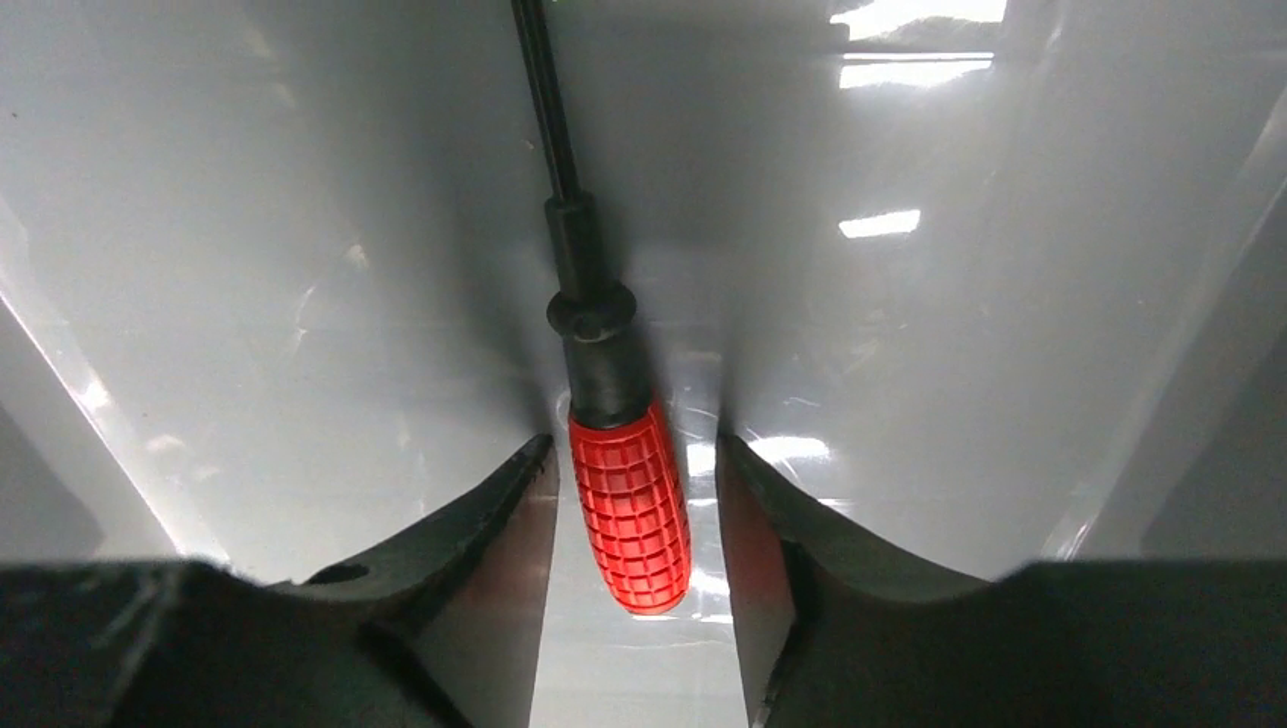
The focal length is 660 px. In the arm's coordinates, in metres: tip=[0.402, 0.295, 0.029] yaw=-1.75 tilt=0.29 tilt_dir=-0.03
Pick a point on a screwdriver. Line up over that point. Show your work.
Screwdriver: at (627, 508)
Going straight down, the gripper lands at: (638, 443)
Gap right in the image: about -0.002 m
Gap up in the image: about -0.004 m
Image right, in the arm's axes = (cos(yaw), sin(yaw)) = (cos(-1.75), sin(-1.75)) = (-0.178, -0.984)
Image up, in the arm's axes = (-sin(yaw), cos(yaw)) = (0.984, -0.178)
Move = gap right * image right + gap up * image up = -0.002 * (-0.178, -0.984) + (-0.004) * (0.984, -0.178) = (-0.004, 0.003) m
Goal = tip + move = (0.402, 0.295) + (-0.004, 0.003) = (0.398, 0.298) m
Length of the move = sqrt((-0.004)^2 + 0.003^2) = 0.005 m
Lined up to begin with (within 0.02 m)? 0.005 < 0.02, so yes
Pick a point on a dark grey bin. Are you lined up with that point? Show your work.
Dark grey bin: at (305, 275)
Going straight down, the gripper lands at: (638, 443)
Gap right in the image: about -0.066 m
Gap up in the image: about 0.041 m
Image right, in the arm's axes = (cos(yaw), sin(yaw)) = (cos(-1.75), sin(-1.75)) = (-0.178, -0.984)
Image up, in the arm's axes = (-sin(yaw), cos(yaw)) = (0.984, -0.178)
Move = gap right * image right + gap up * image up = -0.066 * (-0.178, -0.984) + 0.041 * (0.984, -0.178) = (0.052, 0.058) m
Goal = tip + move = (0.402, 0.295) + (0.052, 0.058) = (0.454, 0.353) m
Length of the move = sqrt(0.052^2 + 0.058^2) = 0.078 m
Lined up (within 0.02 m)? 0.078 >= 0.02, so no
